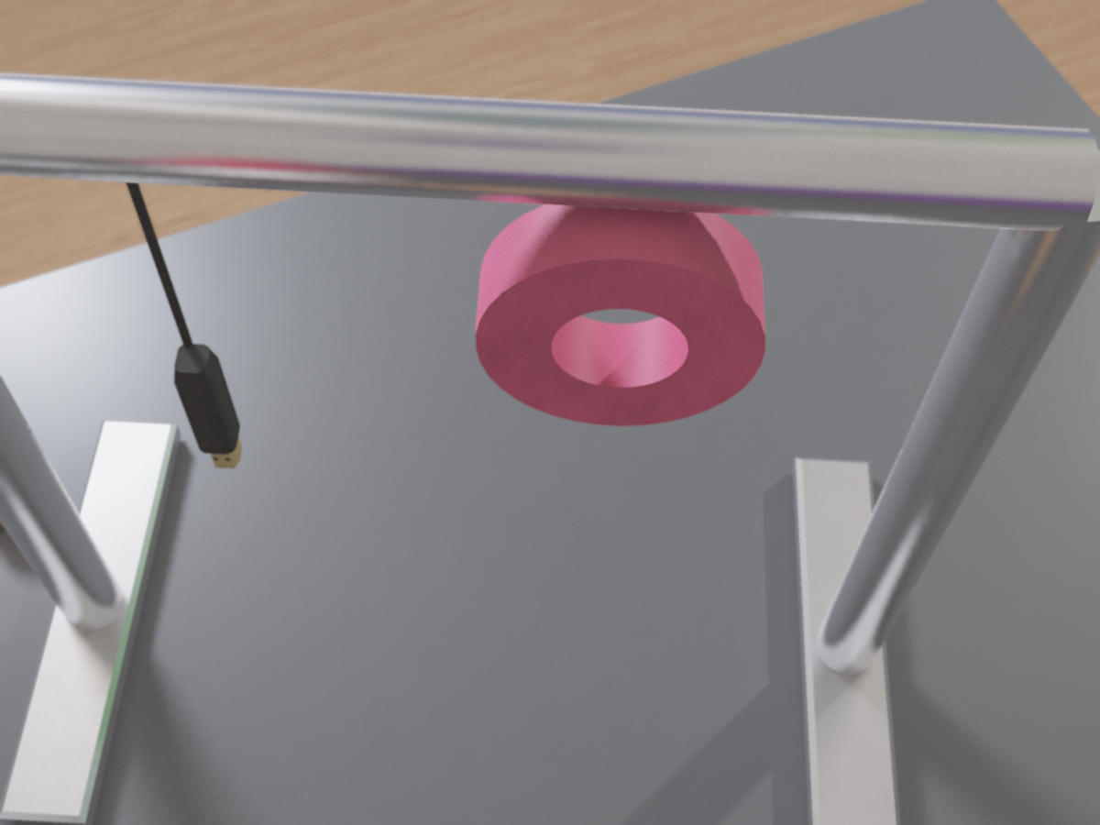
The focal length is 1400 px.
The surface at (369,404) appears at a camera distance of 58 cm.
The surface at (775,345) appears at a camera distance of 60 cm.
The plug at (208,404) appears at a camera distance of 37 cm.
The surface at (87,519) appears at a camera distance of 53 cm.
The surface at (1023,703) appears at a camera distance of 51 cm.
